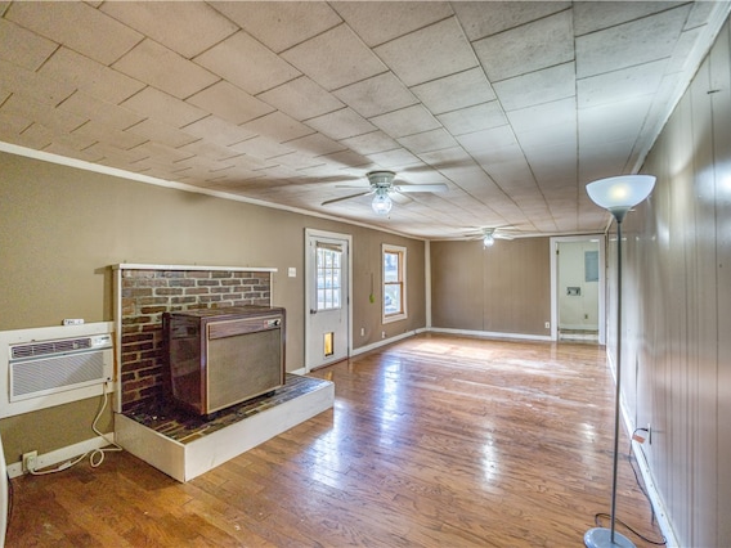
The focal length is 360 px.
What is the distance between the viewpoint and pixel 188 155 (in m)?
2.54

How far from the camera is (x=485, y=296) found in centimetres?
800

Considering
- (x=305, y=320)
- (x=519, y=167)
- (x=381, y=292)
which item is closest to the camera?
(x=519, y=167)

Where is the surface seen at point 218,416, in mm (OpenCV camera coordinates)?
(-1191, 1148, 2864)

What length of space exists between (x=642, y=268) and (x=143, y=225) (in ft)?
13.3

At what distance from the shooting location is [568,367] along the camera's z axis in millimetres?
5346

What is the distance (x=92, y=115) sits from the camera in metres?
1.91

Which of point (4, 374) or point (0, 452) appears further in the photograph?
point (4, 374)

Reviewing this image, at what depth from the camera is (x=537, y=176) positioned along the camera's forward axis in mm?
3144

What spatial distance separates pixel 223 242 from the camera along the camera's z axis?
3.81 m

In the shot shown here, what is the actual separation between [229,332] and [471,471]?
2.09 m

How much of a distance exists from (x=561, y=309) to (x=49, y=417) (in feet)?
30.7

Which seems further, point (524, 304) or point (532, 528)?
point (524, 304)

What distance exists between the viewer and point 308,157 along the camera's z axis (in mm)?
2606

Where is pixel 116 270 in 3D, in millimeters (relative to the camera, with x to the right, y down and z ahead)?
(-2019, -25, 2861)

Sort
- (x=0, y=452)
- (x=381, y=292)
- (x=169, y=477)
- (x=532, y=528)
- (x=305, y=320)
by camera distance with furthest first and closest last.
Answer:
(x=381, y=292)
(x=305, y=320)
(x=169, y=477)
(x=532, y=528)
(x=0, y=452)

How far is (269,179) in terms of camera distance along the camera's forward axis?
3221mm

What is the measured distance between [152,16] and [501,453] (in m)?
3.28

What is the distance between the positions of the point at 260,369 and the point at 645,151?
11.1 ft

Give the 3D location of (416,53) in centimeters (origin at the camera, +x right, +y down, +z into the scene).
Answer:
(20, -85, 139)

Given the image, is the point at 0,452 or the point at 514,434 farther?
the point at 514,434

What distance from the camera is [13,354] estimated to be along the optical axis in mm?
2356

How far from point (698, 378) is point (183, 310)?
3.58m
